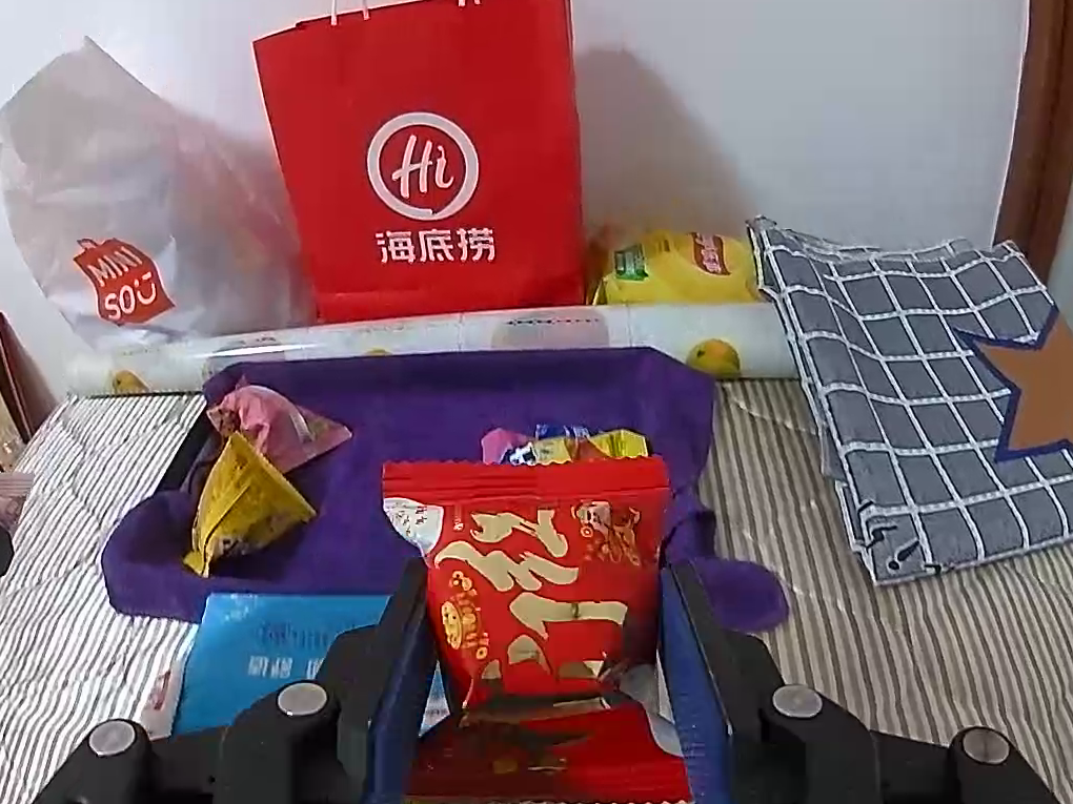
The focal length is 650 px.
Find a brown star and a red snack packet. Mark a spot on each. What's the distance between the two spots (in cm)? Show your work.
Brown star: at (1059, 408), depth ≈ 37.3 cm
Red snack packet: at (539, 560), depth ≈ 10.1 cm
Gap in the image plane ≈ 38.1 cm
Depth gap = 37.3 - 10.1 = 27.2 cm
Total distance = √(gap in the image plane² + depth gap²) = √(38.1² + 27.2²) = 46.8 cm
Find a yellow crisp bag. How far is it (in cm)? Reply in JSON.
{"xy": [668, 266], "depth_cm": 52.0}
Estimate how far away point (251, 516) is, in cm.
34.9
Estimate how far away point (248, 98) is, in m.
0.512
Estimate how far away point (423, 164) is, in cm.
43.6
